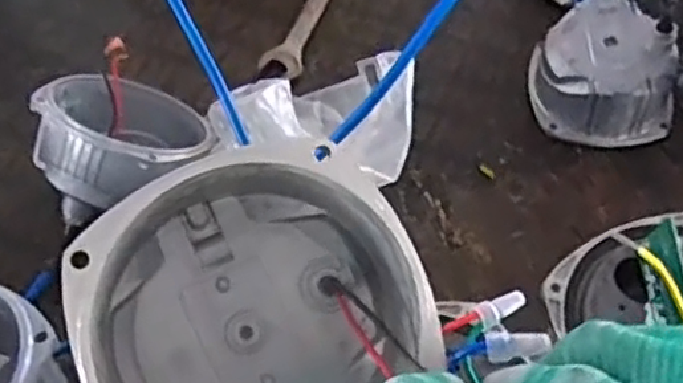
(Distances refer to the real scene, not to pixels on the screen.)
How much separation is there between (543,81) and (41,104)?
0.442 metres

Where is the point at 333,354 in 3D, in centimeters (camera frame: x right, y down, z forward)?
(-0.4, 7.4, 38.2)

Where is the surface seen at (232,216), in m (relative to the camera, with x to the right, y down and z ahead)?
(-0.050, 0.012, 0.386)

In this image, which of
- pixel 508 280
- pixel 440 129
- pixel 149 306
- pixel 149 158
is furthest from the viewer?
pixel 440 129

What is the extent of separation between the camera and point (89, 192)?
639 millimetres

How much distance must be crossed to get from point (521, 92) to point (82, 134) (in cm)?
41.8

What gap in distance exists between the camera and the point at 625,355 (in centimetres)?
27.6

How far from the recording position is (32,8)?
852mm

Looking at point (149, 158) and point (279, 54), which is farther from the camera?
point (279, 54)

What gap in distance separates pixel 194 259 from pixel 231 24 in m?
0.512

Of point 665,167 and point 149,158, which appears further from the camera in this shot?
point 665,167

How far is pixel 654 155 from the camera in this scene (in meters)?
0.779

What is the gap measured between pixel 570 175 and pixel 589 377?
521 millimetres

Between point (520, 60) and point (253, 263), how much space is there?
1.738 ft

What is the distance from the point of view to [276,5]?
858 millimetres

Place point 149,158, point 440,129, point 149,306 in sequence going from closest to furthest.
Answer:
point 149,306
point 149,158
point 440,129

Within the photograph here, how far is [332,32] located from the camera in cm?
85.0

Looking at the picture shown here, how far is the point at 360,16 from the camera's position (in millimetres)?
860

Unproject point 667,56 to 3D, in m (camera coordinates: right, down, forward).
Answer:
(0.294, -0.122, 0.747)

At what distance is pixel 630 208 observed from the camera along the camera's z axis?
753mm

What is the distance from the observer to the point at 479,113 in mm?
799

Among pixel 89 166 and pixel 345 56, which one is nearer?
pixel 89 166
